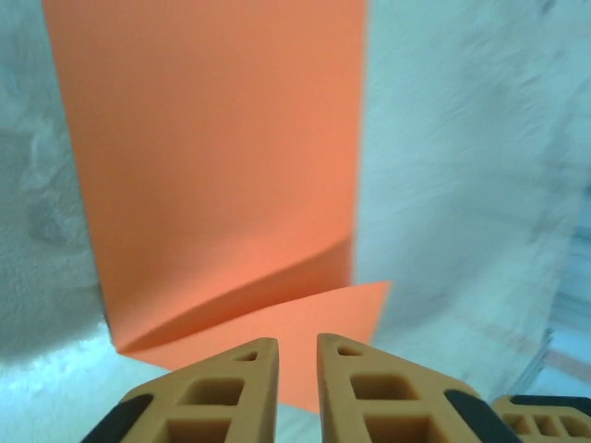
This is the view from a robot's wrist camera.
1. Along the approach vector, what's the offset from the TCP to the paper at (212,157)? No need to be exact.
about 3 centimeters
2. left or right of the jaws: the paper
left
3. How far up or down in the gripper frame must the TCP shift to be aligned with the paper? No need to be exact.
4 centimeters up
